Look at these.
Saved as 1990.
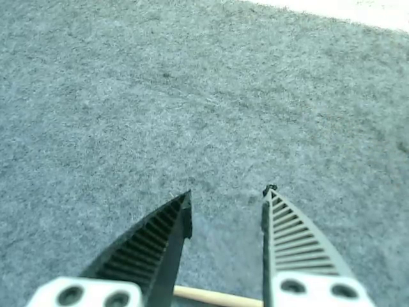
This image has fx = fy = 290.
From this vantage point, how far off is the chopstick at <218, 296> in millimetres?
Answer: Around 149mm
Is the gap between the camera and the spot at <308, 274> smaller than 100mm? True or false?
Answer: True
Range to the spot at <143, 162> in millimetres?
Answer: Around 188mm
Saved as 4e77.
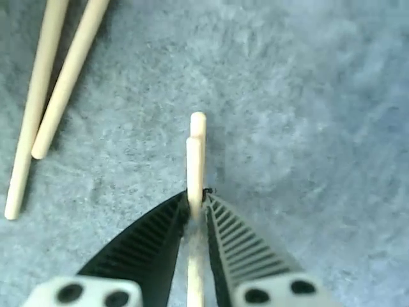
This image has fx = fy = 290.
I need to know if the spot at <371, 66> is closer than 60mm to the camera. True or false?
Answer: False
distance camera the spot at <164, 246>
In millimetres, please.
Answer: Around 97mm
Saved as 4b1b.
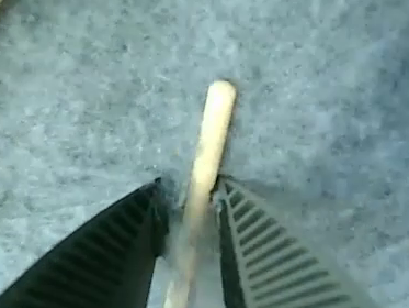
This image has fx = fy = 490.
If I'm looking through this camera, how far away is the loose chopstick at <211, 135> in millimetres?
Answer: Around 112mm
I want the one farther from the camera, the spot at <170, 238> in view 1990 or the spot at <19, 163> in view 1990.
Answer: The spot at <19, 163> in view 1990
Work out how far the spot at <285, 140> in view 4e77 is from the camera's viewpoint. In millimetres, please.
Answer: Around 119mm
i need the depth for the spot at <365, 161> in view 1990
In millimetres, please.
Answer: Around 174mm
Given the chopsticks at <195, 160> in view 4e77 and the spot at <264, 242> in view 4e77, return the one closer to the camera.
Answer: The spot at <264, 242> in view 4e77
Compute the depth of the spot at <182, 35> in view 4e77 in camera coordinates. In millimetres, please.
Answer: Around 101mm
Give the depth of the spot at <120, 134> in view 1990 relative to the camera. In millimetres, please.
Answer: Around 199mm
